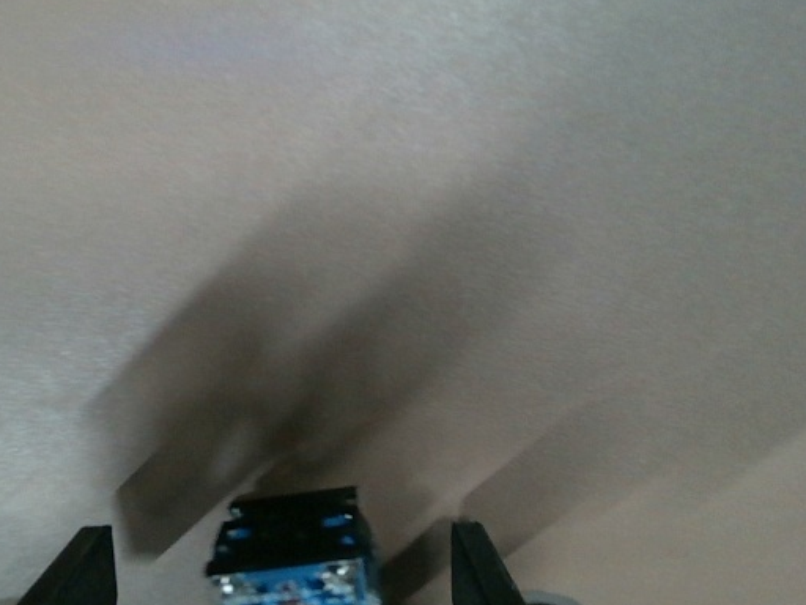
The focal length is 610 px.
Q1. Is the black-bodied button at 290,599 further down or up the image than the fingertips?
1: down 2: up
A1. 1: down

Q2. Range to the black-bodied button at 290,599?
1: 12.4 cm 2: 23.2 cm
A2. 1: 12.4 cm

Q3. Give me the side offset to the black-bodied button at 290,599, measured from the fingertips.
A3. 0.4 cm right

